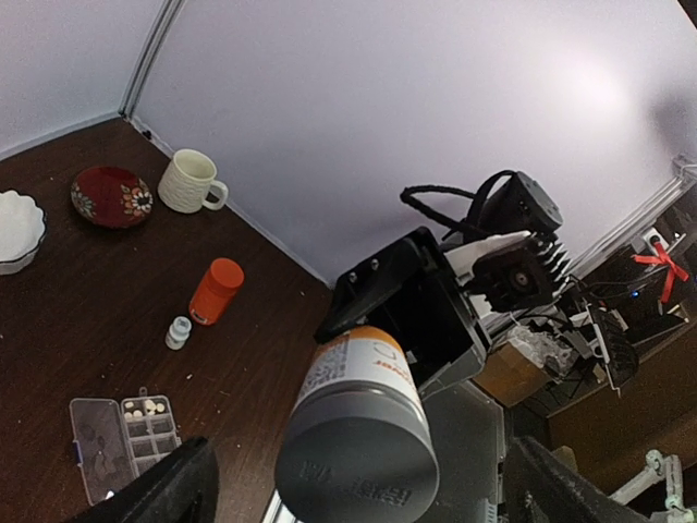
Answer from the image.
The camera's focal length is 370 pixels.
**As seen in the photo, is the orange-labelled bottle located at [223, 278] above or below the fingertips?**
above

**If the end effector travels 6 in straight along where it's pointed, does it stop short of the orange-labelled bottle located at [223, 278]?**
yes

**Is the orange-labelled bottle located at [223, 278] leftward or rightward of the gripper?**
left

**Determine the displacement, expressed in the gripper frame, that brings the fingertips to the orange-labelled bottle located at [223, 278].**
7.5 in to the left; 4.7 in down; 14.5 in forward

